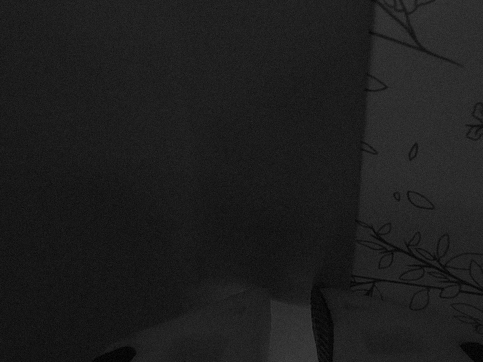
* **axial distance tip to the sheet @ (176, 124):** 15 mm
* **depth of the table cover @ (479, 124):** 58 mm
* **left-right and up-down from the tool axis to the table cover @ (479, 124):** 28 mm right and 53 mm up
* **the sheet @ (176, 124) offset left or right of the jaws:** 29 mm left
